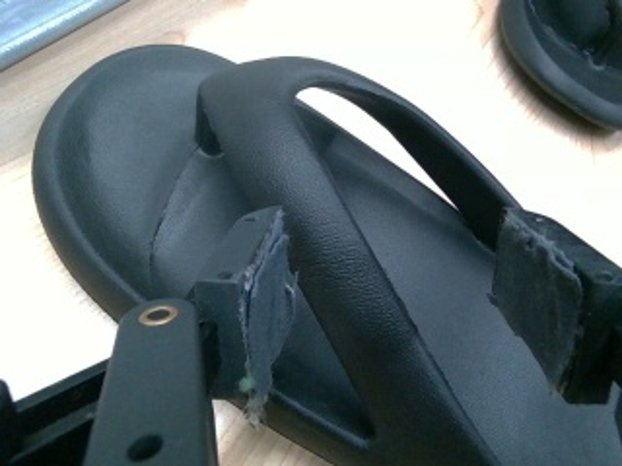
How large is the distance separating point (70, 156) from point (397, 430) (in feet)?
0.467

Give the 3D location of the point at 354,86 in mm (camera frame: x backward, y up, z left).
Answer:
(-143, 50, -15)

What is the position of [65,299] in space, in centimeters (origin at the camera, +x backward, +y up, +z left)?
(-15.2, -2.3, 8.4)

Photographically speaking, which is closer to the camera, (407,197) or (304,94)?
(407,197)

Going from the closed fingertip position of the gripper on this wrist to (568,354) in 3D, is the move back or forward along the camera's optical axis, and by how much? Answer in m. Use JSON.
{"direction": "back", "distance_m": 0.037}

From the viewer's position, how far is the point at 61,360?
0.143 meters

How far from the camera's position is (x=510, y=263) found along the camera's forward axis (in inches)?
3.88

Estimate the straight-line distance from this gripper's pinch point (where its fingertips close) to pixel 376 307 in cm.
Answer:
1.5

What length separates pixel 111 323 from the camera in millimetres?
151

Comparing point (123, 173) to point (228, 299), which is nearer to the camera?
point (228, 299)

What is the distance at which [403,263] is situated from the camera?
0.159m

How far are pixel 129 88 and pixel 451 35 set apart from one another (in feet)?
0.648

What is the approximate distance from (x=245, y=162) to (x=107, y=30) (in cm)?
13.7

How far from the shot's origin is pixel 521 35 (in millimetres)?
249

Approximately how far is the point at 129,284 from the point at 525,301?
117mm

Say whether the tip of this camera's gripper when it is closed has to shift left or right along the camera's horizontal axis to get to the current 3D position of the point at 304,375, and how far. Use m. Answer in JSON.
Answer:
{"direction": "left", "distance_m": 0.023}

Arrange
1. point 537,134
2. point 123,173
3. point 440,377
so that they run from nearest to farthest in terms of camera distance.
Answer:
point 440,377 → point 123,173 → point 537,134

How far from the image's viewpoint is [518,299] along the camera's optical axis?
94mm

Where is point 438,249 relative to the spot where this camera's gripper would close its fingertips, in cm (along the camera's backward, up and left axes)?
(-5.2, 0.0, -3.0)

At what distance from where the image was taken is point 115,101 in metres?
0.170

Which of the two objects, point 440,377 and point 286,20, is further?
point 286,20

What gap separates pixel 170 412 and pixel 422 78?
0.231m

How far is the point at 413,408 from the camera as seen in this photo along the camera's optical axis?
4.47 inches

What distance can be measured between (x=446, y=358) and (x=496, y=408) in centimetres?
2.4

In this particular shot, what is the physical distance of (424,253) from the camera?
0.162 m

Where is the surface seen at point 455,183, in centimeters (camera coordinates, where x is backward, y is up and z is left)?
(-16.0, 1.9, -5.7)

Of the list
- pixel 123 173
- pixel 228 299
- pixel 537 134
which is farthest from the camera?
pixel 537 134
